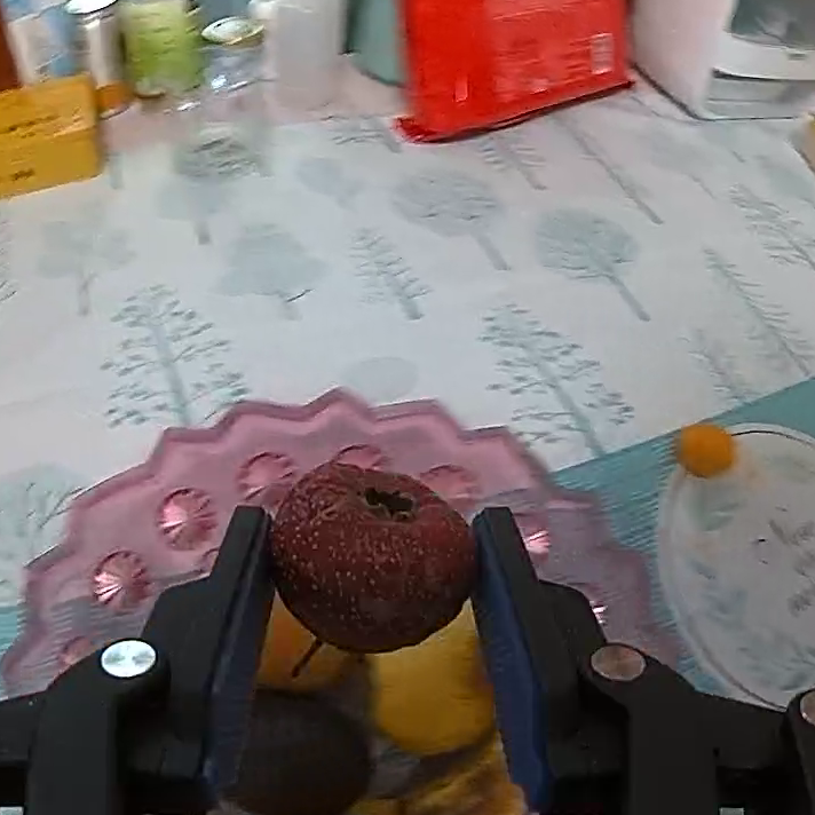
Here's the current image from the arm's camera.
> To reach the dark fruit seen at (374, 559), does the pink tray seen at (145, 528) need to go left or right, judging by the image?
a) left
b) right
b)
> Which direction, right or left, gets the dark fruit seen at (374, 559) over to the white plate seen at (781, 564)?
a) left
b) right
b)
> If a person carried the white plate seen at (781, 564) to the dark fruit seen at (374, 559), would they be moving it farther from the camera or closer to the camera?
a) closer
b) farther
a)
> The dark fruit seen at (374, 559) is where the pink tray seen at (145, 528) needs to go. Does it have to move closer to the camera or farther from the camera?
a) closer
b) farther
a)
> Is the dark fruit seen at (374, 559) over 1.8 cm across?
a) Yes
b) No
a)
